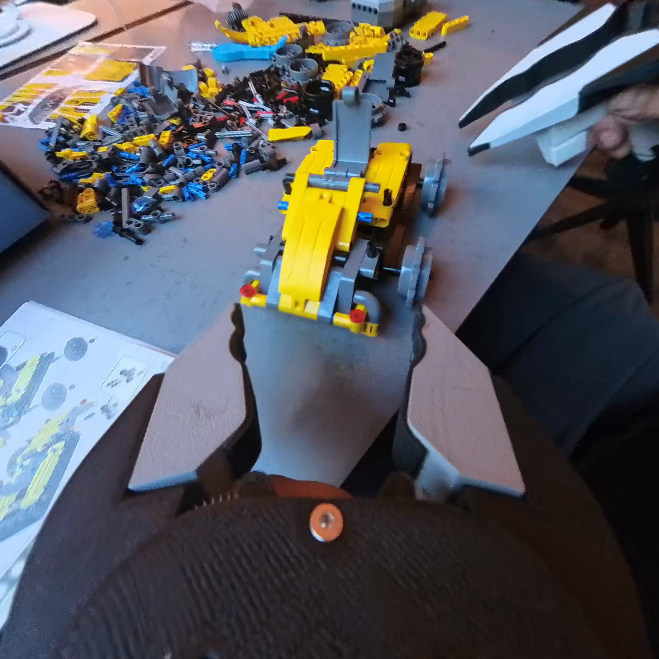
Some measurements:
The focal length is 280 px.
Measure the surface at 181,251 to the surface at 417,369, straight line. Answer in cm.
19.1 centimetres.

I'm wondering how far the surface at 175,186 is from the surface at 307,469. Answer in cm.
23.4 centimetres.

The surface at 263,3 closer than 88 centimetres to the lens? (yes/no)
Yes.

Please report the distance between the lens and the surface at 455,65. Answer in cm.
30.6 centimetres.

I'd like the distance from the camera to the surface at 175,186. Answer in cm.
22.4 centimetres.

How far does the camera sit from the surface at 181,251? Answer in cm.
20.3 centimetres.

